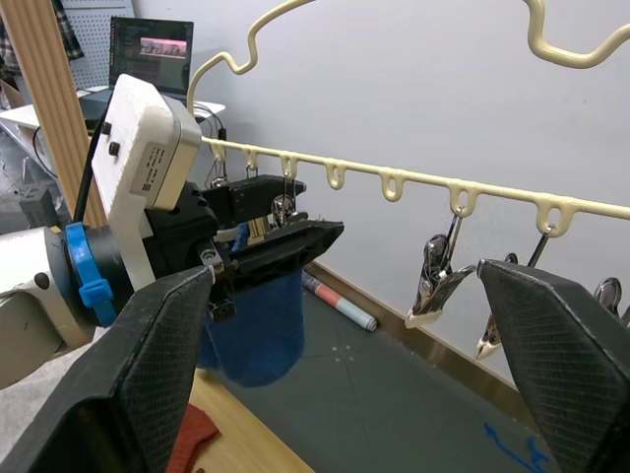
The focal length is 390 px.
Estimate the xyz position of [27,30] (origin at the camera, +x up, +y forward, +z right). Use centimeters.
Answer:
(21.6, 40.2, -30.4)

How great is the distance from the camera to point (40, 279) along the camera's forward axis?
6.13 inches

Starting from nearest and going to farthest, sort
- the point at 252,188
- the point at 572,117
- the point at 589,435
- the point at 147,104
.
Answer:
the point at 589,435 → the point at 147,104 → the point at 252,188 → the point at 572,117

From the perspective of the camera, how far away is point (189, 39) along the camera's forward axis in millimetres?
1188

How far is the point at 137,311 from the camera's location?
0.241ft

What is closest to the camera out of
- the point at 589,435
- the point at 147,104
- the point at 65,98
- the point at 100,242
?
the point at 589,435

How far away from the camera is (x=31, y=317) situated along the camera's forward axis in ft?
0.522

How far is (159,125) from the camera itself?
133mm

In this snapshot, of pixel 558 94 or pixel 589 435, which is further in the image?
pixel 558 94

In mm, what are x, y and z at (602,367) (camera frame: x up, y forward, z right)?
(-21, 62, 46)

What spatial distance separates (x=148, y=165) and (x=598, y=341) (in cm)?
14.0

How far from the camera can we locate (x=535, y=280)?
0.273 ft

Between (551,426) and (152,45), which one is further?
(152,45)

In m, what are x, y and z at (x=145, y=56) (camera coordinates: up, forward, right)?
(0.587, 1.256, -0.561)

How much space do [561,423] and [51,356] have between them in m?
0.189

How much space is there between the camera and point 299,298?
0.265 m

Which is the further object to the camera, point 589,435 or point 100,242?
point 100,242

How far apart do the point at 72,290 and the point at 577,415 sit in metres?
0.185

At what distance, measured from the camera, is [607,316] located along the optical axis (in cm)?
7.0

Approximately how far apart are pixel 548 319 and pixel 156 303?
78 mm

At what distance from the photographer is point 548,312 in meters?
0.076

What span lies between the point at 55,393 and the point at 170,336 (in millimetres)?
21
